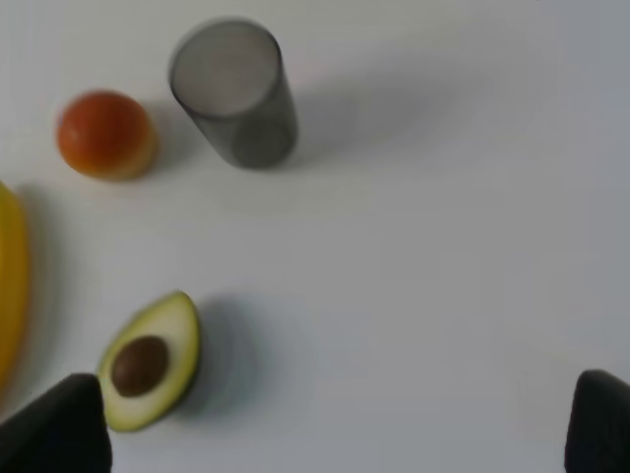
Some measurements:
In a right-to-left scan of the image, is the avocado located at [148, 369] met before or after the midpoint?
After.
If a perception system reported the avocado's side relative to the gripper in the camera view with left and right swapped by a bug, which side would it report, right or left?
Right.
